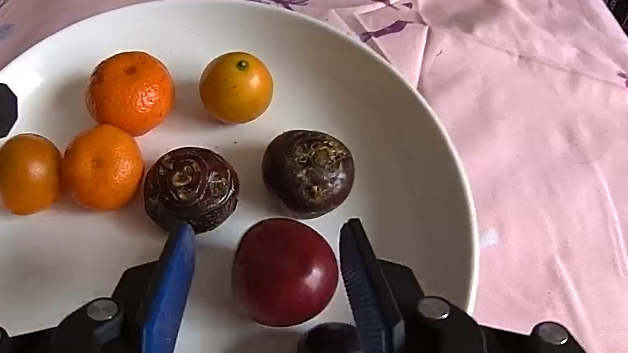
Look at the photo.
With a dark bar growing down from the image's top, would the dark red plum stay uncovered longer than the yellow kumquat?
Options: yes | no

yes

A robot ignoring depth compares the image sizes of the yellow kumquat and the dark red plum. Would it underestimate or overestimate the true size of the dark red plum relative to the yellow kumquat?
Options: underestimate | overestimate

overestimate

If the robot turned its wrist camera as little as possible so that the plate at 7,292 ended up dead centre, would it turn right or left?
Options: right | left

left

